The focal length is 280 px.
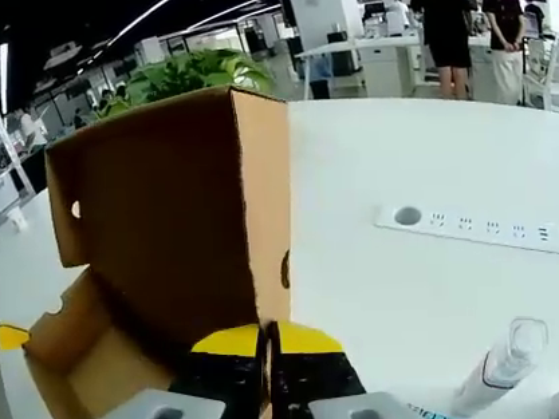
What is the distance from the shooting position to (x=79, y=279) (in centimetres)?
28.5

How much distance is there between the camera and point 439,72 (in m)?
2.08

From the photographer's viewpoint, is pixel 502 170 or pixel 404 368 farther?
pixel 502 170

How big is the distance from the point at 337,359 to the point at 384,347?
0.20m

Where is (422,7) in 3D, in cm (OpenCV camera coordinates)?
(130.8, -175.7, 179.6)

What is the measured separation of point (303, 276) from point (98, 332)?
28.8 centimetres

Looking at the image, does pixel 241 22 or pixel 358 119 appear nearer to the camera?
pixel 358 119

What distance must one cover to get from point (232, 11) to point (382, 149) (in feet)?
19.91

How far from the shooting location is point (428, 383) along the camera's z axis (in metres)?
0.19

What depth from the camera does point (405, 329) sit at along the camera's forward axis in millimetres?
247

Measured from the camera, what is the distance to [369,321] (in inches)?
10.57

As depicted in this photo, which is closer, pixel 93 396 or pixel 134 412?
pixel 134 412

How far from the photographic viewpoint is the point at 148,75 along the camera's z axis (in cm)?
43.2

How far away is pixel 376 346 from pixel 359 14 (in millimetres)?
6047

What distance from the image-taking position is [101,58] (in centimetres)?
468.3

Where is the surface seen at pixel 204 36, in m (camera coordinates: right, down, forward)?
(-1.568, -3.649, 5.035)

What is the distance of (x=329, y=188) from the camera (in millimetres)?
491

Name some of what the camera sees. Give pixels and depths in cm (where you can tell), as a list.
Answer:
- white bottle (504, 360)
- white power strip (479, 228): 31.7 cm
